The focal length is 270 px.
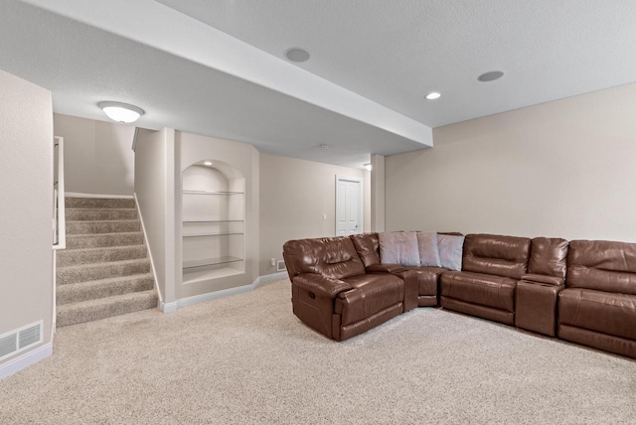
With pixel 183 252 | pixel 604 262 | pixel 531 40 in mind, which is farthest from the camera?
pixel 183 252

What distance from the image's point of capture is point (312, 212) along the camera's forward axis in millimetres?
6059

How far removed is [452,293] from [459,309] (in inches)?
7.8

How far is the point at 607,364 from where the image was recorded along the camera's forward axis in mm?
2242

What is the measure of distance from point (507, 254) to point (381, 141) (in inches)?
93.3

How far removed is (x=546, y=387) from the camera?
196 cm

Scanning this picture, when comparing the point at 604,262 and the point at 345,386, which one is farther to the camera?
the point at 604,262

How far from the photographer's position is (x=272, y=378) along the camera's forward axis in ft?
6.82

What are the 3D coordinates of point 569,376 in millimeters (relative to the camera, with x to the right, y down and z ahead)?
(1929, 1260, 2086)

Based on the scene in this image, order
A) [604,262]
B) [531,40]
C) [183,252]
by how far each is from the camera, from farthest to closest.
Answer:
[183,252] → [604,262] → [531,40]

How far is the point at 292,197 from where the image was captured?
5.69 metres

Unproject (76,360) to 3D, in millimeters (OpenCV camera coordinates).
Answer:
(-2075, 1274, 2336)

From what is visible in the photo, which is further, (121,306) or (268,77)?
(121,306)

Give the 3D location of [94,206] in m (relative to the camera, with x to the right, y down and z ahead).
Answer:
(-3.97, -0.11, 4.84)

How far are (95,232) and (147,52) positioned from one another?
3.60 m

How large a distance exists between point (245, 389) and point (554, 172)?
4.35 m

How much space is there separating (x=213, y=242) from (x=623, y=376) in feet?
16.1

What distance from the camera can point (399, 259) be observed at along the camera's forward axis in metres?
4.01

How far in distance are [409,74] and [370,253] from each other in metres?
2.33

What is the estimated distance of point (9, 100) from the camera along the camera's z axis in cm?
221

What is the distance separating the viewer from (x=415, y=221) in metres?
4.96

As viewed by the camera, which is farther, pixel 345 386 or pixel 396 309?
pixel 396 309

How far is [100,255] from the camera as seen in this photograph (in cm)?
393
